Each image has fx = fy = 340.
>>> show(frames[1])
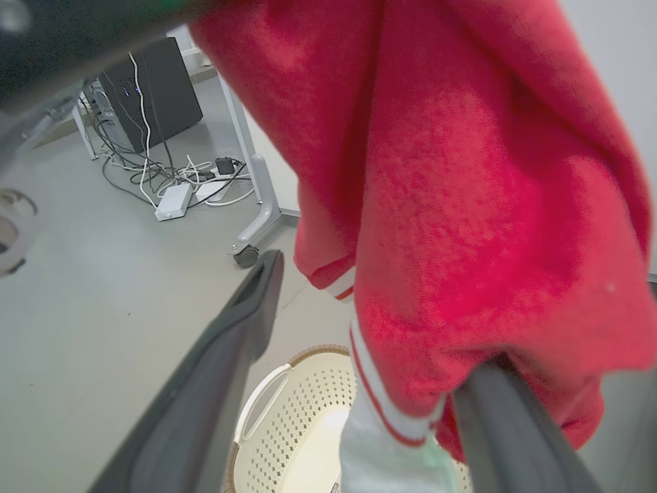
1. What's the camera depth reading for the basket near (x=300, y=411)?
20.4 inches
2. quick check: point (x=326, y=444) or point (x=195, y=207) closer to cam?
point (x=326, y=444)
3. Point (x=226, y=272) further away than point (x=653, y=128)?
yes
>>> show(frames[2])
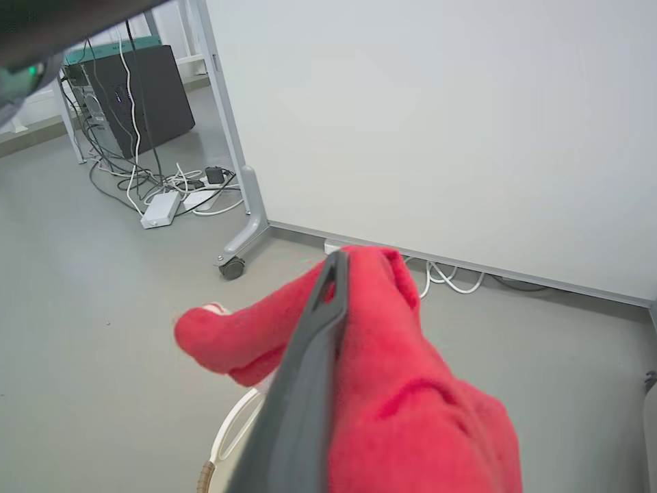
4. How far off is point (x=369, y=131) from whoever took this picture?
26.5 inches
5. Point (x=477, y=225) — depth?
26.6 inches
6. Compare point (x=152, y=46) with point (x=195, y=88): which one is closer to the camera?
point (x=152, y=46)
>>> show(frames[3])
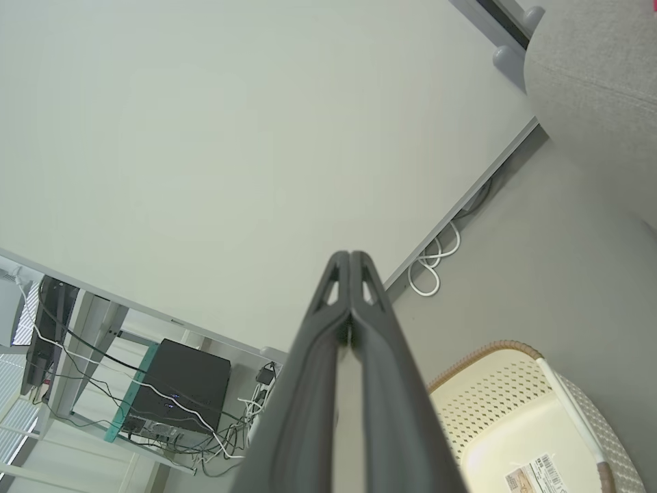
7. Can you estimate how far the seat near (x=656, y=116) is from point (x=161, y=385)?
87.7 inches
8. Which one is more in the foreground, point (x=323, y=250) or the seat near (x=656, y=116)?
the seat near (x=656, y=116)
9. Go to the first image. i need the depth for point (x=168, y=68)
74.6 inches
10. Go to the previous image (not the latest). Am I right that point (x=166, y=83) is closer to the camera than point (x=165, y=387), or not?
no
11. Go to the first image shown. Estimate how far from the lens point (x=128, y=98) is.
63.9 inches
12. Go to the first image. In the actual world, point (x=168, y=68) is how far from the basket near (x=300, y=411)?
80.4 inches
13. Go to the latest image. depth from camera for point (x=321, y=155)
27.9 inches
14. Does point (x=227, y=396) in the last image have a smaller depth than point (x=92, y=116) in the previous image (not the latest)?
no
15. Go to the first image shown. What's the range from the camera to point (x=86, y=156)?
73.7 inches
